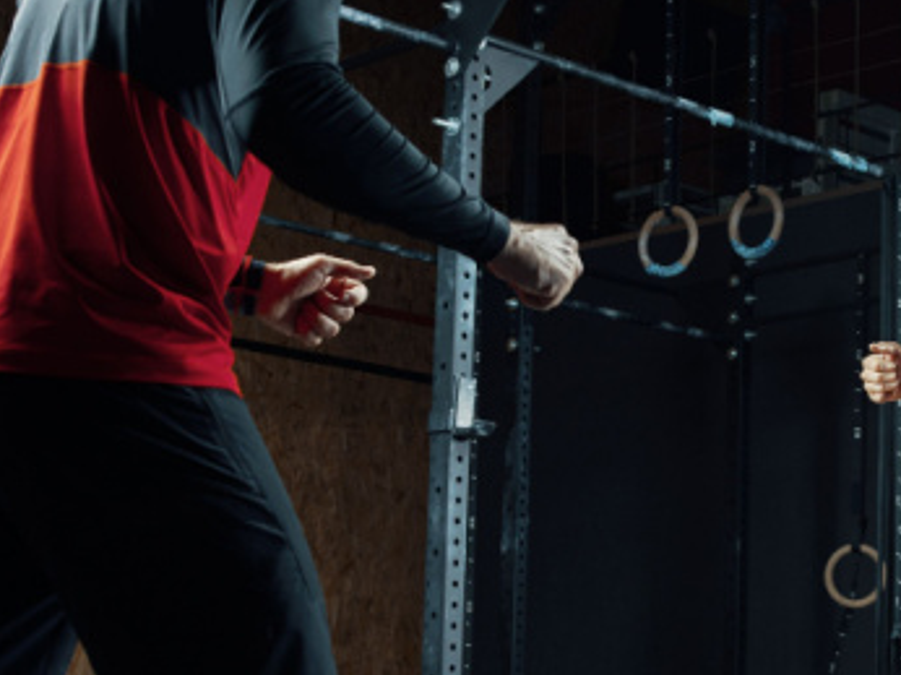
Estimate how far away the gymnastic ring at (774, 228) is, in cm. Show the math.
Edges: (755, 185), (755, 263)
Physical size ≈ 21.4 cm
Size in the image = 263 − 185 = 78 px
Focal length ≈ 1890 px
Distance from the camera = focal length × physical size ÷ size in the image = 1890 × 21.4 ÷ 78 = 518.5 cm
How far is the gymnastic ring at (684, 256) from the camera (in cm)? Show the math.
Edges: (668, 206), (668, 279)
Physical size ≈ 20.2 cm
Size in the image = 279 − 206 = 73 px
Distance from the camera = focal length × physical size ÷ size in the image = 1890 × 20.2 ÷ 73 = 523.0 cm
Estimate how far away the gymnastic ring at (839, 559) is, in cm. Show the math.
Edges: (851, 543), (851, 610)
Physical size ≈ 20.0 cm
Size in the image = 610 − 543 = 67 px
Distance from the camera = focal length × physical size ÷ size in the image = 1890 × 20.0 ÷ 67 = 564.2 cm
